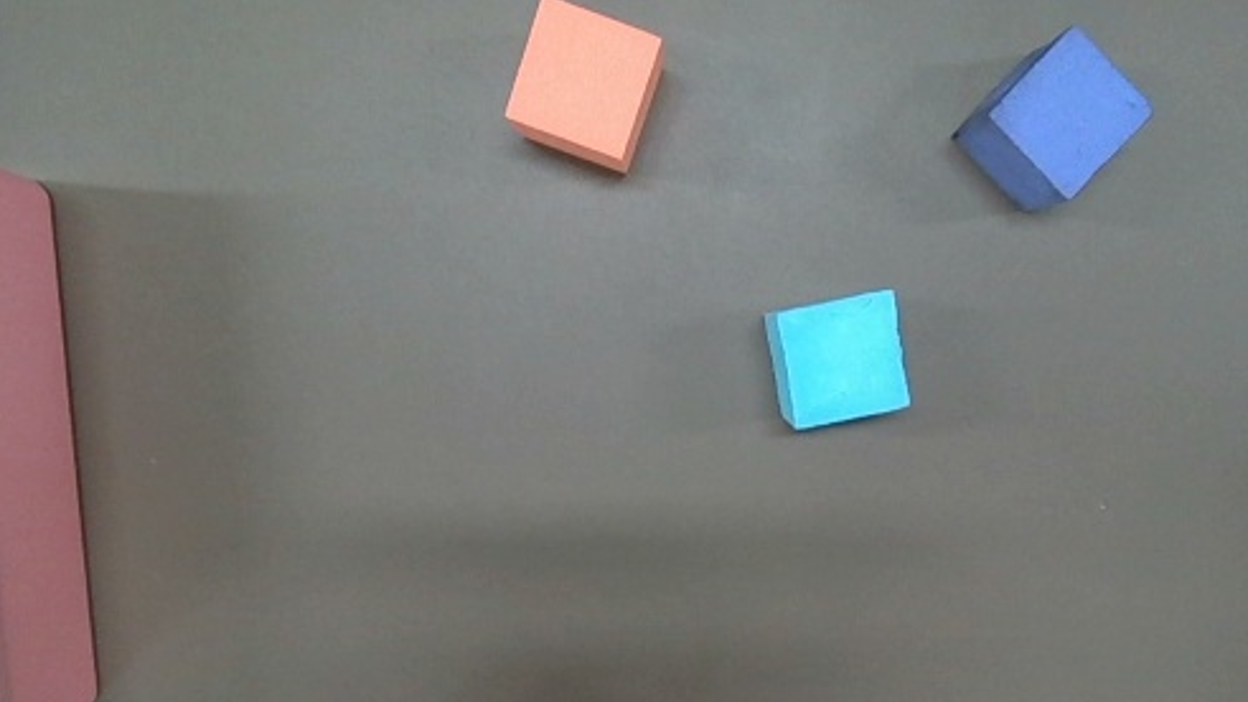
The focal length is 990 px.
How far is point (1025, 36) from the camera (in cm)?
52.4
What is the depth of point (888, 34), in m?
0.523
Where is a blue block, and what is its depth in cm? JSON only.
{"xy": [1063, 110], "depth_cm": 47.3}
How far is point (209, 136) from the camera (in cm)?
52.6
